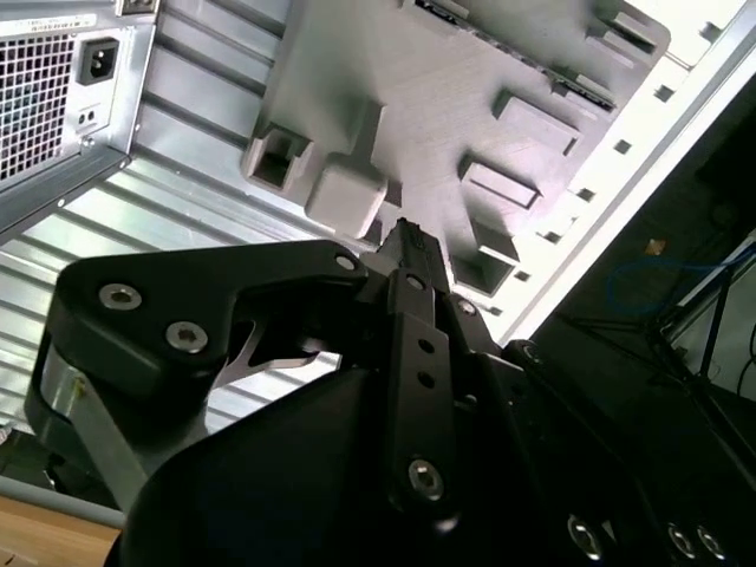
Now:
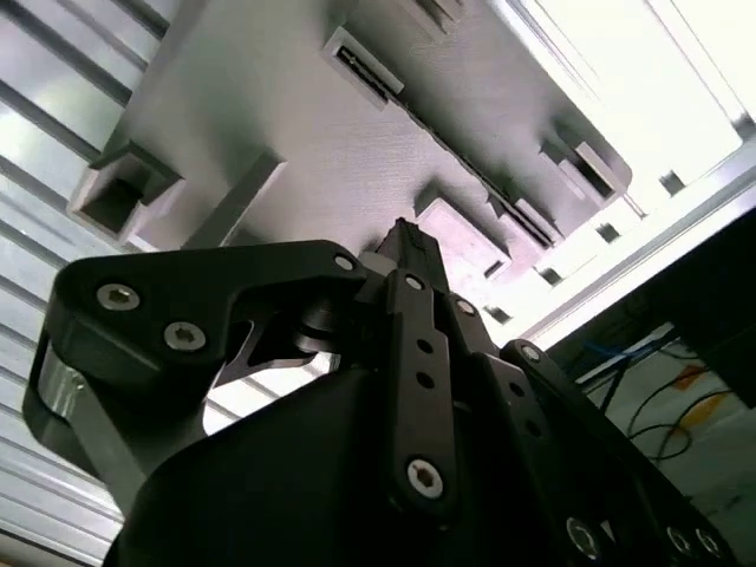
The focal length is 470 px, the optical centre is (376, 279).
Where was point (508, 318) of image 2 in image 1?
[593, 195]
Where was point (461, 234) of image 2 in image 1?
[536, 123]
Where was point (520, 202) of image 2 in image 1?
[579, 78]
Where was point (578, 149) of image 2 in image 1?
[616, 19]
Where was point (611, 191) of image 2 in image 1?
[653, 48]
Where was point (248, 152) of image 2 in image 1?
[359, 106]
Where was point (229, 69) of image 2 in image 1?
[333, 44]
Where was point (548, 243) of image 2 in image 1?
[611, 106]
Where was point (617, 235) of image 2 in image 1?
[671, 93]
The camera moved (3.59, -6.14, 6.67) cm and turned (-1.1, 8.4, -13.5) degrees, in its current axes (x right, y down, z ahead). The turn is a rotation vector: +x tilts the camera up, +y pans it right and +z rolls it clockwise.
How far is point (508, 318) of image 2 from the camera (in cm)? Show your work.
Match in image 1: (593, 195)
Lens distortion: small
Without the rotation = (593, 195) rotated by (1.1, -8.4, 13.5) degrees = (529, 233)
Disparity in y = 233 - 318 = -85 px
Pixels from centre = 233 - 279 = -46 px
Depth = (focal length * move down - pixels from centre * move ahead) / disparity = (470 * (-6.14) - (-46) * 6.67) / (-85) = (-2885.8 - (-306.82)) / (-85) = -2578.98 / (-85) = 30.3 cm
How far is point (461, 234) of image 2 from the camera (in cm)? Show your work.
Match in image 1: (536, 123)
Lens distortion: small
Without the rotation = (536, 123) rotated by (1.1, -8.4, 13.5) degrees = (495, 152)
Disparity in y = 152 - 234 = -82 px
Pixels from centre = 152 - 279 = -127 px
Depth = (focal length * move down - pixels from centre * move ahead) / disparity = (470 * (-6.14) - (-127) * 6.67) / (-82) = (-2885.8 - (-847.09)) / (-82) = -2038.71 / (-82) = 24.9 cm
